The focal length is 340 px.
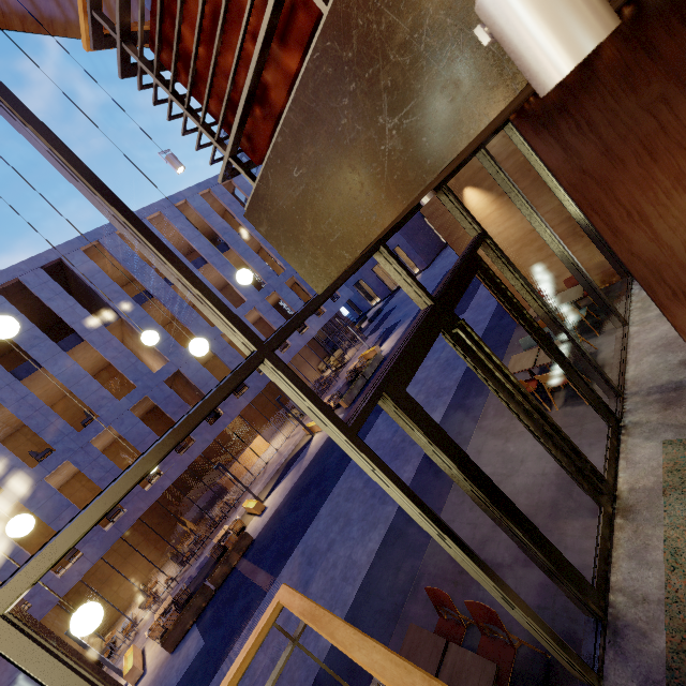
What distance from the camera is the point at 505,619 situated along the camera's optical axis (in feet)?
14.6

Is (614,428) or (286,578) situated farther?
(286,578)

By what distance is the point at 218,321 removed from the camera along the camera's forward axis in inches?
108

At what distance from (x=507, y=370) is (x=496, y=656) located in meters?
3.16

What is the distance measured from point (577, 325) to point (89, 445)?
19.2m

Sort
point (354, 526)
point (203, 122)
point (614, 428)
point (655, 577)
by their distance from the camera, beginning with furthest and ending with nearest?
point (354, 526)
point (614, 428)
point (655, 577)
point (203, 122)

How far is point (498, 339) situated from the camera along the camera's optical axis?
11.5m

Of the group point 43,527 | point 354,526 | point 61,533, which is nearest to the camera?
point 61,533

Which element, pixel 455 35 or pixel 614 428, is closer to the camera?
pixel 455 35

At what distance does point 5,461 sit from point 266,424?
15042mm

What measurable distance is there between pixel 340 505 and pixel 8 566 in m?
13.3

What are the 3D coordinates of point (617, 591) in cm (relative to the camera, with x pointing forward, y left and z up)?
(382, -306, -276)

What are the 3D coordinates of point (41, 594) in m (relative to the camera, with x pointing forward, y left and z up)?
(13.23, 11.64, -9.70)

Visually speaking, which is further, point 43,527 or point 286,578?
point 43,527

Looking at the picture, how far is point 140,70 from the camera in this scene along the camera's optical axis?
170 centimetres

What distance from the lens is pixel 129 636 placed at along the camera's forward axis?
1545cm

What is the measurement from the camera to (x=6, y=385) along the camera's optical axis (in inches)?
581

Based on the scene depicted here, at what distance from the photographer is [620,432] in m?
5.25

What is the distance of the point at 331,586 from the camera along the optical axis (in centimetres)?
812

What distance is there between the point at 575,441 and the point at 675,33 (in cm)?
523

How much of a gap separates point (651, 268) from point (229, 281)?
20740mm

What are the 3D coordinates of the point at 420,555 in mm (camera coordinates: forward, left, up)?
(6844, -1551, -4245)

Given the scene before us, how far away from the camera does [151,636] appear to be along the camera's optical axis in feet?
42.3
